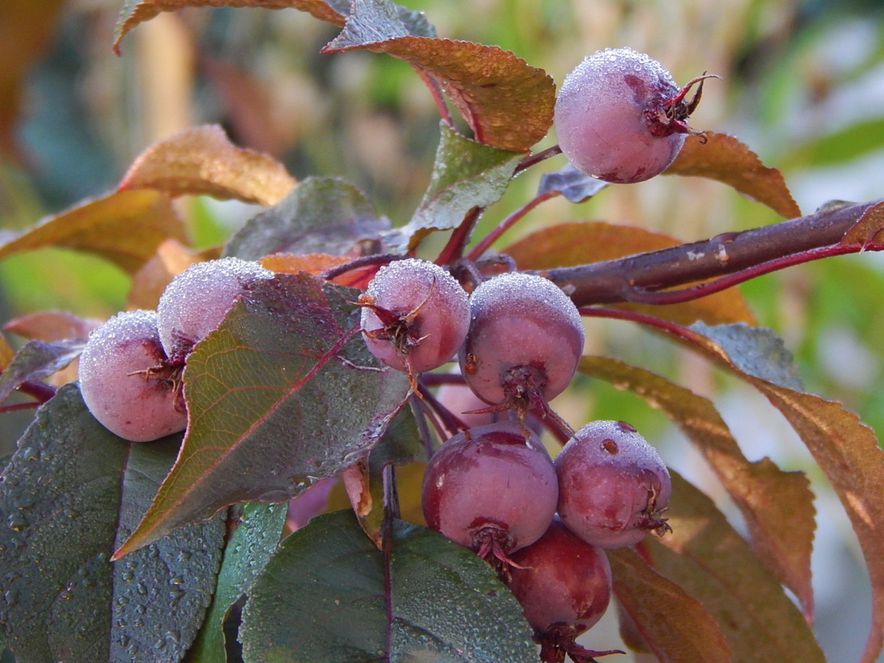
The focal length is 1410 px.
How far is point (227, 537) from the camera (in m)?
0.243
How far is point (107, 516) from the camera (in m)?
0.239
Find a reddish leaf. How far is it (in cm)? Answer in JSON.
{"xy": [275, 403], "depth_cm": 22.2}
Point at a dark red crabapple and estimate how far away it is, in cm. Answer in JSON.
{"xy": [622, 116], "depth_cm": 23.9}
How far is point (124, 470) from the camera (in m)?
0.244
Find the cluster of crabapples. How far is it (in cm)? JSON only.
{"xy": [509, 453], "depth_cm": 23.4}
